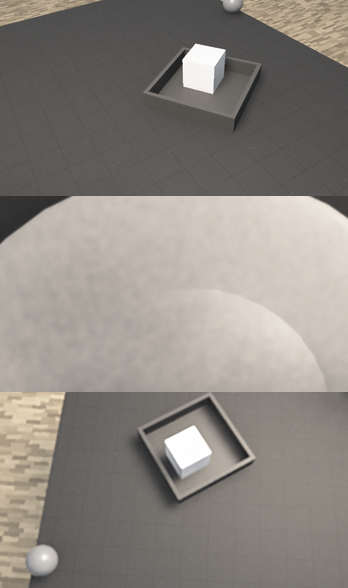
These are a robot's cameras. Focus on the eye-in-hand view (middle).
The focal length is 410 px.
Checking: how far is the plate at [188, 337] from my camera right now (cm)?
15.2
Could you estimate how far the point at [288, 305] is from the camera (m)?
0.146
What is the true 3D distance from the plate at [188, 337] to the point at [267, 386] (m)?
0.035
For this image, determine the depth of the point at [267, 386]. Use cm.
15.2
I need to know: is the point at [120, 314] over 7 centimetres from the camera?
yes
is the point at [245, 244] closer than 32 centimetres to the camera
yes
